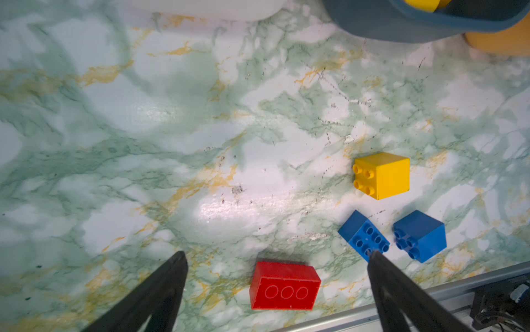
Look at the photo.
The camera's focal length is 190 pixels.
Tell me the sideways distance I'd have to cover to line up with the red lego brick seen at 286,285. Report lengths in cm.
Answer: right 1.1cm
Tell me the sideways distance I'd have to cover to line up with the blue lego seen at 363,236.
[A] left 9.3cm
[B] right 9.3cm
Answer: [B] right 9.3cm
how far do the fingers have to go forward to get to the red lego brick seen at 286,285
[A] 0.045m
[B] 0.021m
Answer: [A] 0.045m
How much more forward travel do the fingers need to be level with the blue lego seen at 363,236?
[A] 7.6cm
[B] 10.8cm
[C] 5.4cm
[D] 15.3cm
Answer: [A] 7.6cm
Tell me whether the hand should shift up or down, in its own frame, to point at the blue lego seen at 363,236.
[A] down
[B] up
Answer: [A] down
